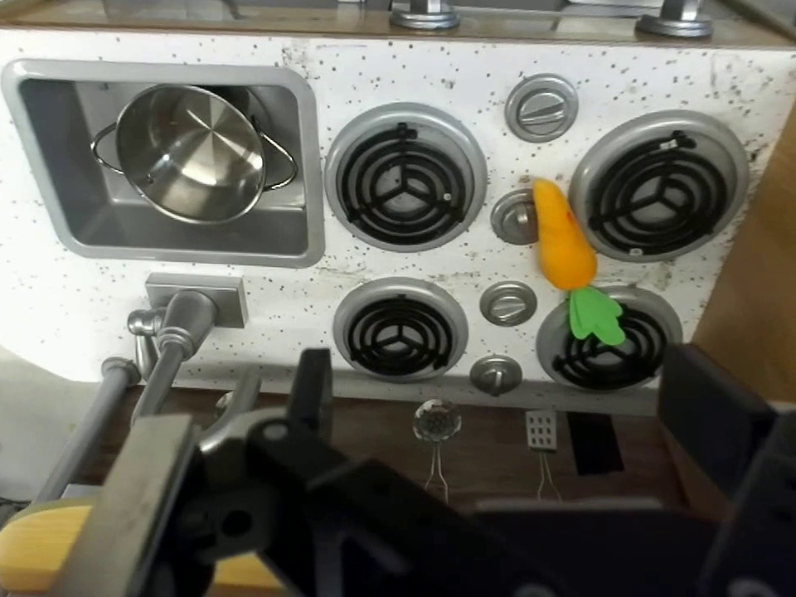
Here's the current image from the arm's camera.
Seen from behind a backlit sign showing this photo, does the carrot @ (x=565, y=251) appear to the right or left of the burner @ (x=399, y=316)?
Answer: left
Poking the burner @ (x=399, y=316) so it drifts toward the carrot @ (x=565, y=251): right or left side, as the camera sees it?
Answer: left
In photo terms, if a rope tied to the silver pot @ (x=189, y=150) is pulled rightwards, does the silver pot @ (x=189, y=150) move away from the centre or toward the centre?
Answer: toward the centre
